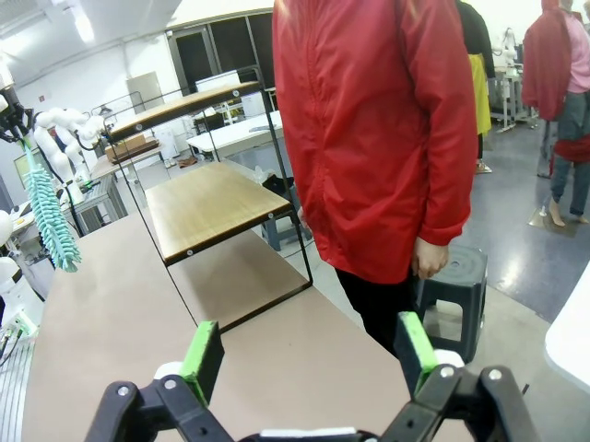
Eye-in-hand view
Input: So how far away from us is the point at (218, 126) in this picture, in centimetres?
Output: 566
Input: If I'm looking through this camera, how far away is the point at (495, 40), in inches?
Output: 129
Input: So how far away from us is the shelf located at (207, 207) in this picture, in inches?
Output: 22
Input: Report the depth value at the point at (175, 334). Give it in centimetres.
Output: 52
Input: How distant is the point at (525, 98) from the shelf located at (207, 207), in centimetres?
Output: 192
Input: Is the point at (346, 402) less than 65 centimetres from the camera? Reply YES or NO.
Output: YES
